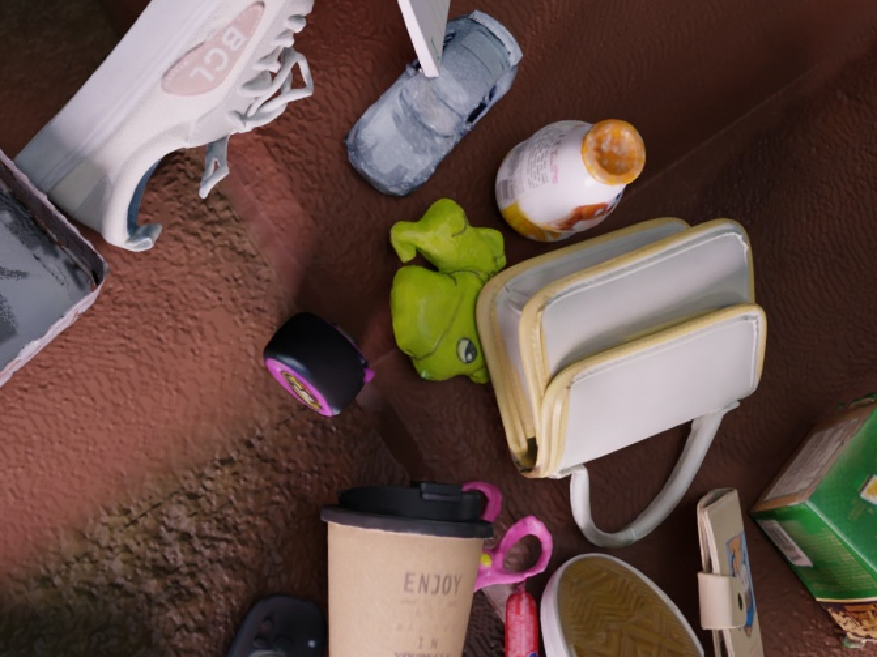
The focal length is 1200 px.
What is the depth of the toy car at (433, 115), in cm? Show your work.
Opposite edges: (505, 27), (366, 181)
True size: about 12.1 cm
Size in the image = sqrt((505 - 366)^2 + (181 - 27)^2) = 207 px
Distance = focal length * true size / size in the image = 1200 * 12.1 / 207 = 70.1 cm
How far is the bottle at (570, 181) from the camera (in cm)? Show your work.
Opposite edges: (497, 170), (643, 170)
True size: about 8.2 cm
Size in the image = 643 - 497 = 146 px
Distance = focal length * true size / size in the image = 1200 * 8.2 / 146 = 67.4 cm
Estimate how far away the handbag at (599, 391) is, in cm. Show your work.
Opposite edges: (620, 228), (620, 548)
True size: about 18.5 cm
Size in the image = 548 - 228 = 320 px
Distance = focal length * true size / size in the image = 1200 * 18.5 / 320 = 69.4 cm
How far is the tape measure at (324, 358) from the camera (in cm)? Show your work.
Opposite edges: (278, 328), (355, 399)
True size: about 5.7 cm
Size in the image = sqrt((355 - 278)^2 + (399 - 328)^2) = 105 px
Distance = focal length * true size / size in the image = 1200 * 5.7 / 105 = 65.1 cm
